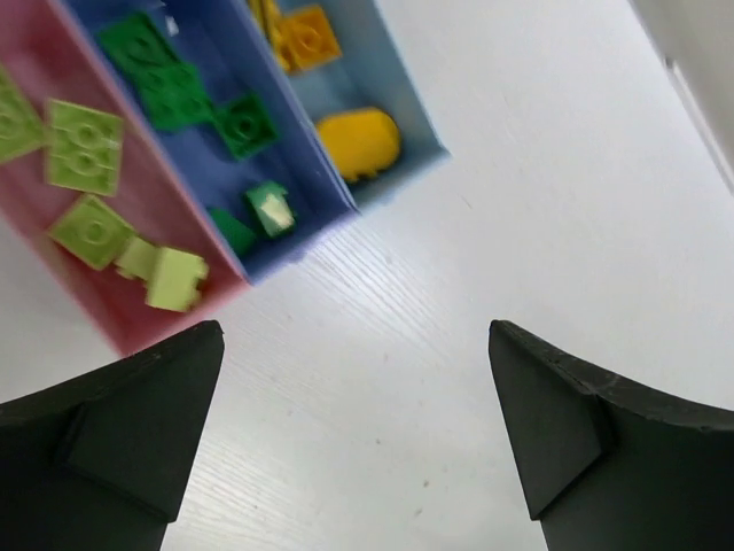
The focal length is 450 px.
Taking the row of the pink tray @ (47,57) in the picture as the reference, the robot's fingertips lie below it.
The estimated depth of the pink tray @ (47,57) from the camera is 24.9 centimeters.
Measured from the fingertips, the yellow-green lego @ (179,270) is 12.9 centimeters away.
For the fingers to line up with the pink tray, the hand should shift 17.4 centimeters left.
